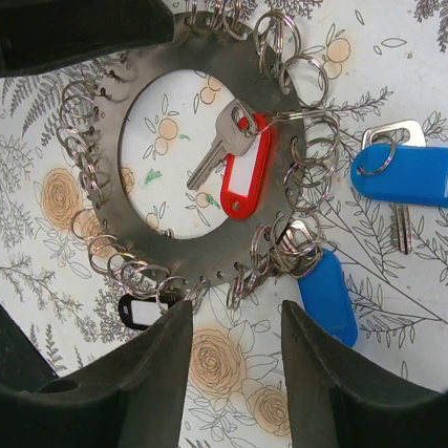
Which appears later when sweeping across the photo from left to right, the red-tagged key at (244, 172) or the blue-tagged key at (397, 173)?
The blue-tagged key.
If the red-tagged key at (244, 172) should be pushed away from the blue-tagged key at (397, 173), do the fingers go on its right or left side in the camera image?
Right.
